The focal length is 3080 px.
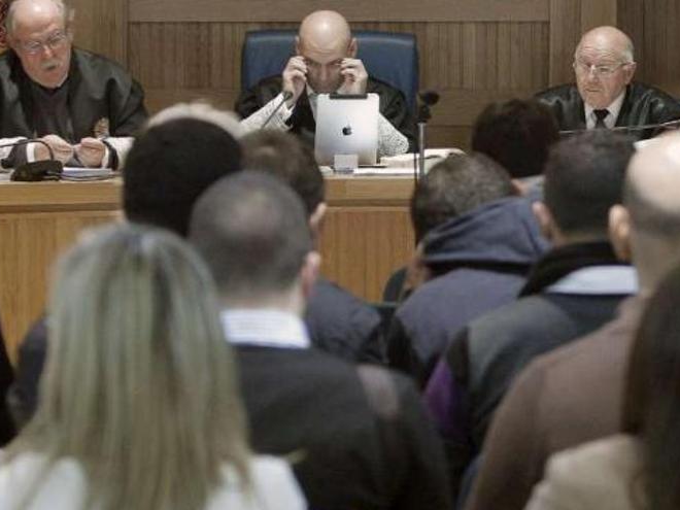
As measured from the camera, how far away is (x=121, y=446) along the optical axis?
350cm

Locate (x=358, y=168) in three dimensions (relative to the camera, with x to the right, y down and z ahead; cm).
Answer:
(6, -29, 1039)

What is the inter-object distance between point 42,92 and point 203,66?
2.08 m

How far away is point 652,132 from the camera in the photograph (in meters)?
11.8

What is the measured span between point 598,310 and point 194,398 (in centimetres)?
150

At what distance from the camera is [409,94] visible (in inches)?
470

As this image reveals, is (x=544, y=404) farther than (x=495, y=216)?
No

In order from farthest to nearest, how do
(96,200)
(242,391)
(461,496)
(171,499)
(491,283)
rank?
(96,200) > (491,283) > (461,496) > (242,391) > (171,499)

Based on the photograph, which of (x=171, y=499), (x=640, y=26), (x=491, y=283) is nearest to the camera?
(x=171, y=499)

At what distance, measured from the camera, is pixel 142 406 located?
11.5 feet

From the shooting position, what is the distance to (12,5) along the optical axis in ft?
36.6

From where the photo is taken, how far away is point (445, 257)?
5.96 m

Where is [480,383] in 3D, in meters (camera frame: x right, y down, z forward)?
(0.23, 0.21, 4.98)

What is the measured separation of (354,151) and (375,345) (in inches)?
194

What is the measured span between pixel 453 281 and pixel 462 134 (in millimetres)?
7729

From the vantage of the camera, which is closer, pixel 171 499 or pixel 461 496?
pixel 171 499

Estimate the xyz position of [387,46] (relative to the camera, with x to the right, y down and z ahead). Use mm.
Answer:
(187, -811, 11989)

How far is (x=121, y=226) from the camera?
12.2ft

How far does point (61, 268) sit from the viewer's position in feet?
11.8

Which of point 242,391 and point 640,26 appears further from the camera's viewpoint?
point 640,26

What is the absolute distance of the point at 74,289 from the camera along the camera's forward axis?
3.54 m

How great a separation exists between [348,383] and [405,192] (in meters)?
5.24

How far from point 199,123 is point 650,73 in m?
8.71
